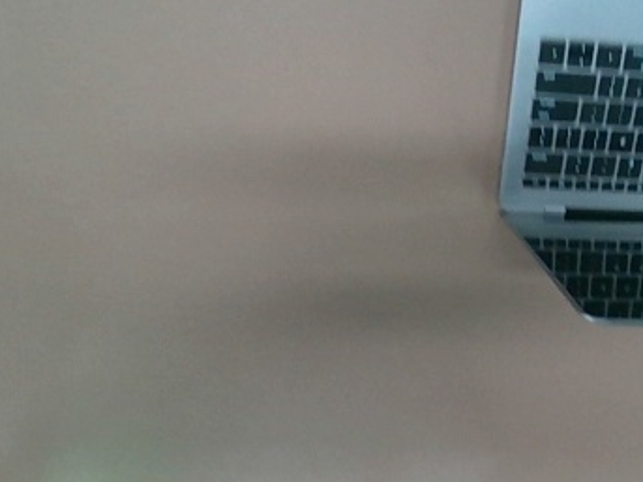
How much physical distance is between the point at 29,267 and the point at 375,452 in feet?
0.958

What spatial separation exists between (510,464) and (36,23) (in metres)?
0.469

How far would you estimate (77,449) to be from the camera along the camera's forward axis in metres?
0.587

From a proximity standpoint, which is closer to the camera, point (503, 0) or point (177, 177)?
point (503, 0)

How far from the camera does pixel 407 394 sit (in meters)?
0.559

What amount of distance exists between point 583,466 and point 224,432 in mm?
296

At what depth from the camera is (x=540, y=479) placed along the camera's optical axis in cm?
58.6

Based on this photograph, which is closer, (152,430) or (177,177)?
(177,177)

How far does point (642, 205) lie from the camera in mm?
491

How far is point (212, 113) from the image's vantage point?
0.484 m

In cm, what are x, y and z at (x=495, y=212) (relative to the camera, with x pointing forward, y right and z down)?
(50.3, 12.3, -2.0)

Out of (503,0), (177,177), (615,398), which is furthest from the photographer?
(615,398)

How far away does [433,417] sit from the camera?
0.566 meters

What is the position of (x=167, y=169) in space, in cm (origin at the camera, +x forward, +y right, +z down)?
(50.0, -10.0, -4.7)

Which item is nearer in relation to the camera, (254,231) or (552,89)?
(552,89)

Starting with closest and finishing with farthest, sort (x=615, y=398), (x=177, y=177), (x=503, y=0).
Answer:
(x=503, y=0) → (x=177, y=177) → (x=615, y=398)

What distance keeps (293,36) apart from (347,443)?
0.313 meters

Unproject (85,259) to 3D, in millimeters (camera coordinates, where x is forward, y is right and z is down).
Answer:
(526, -161, 13)

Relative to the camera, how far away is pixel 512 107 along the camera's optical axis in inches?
18.49

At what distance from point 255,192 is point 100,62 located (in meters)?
0.125

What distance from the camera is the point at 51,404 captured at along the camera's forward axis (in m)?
0.572

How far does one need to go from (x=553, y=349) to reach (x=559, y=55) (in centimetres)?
22.3

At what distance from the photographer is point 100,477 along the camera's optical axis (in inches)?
23.51
